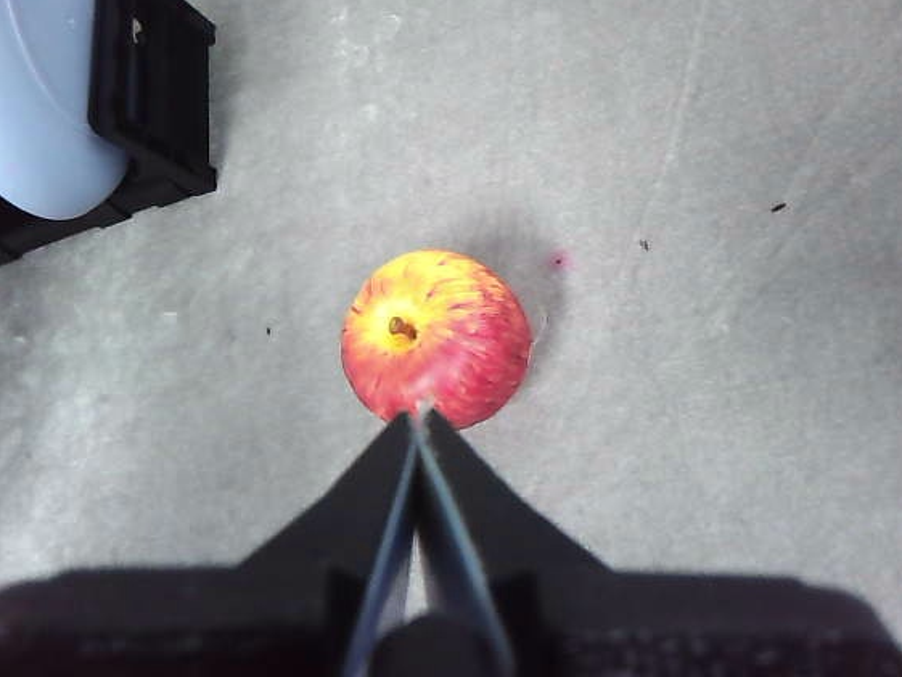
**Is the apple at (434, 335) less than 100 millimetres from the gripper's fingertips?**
No.

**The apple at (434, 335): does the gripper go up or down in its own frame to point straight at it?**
Down.

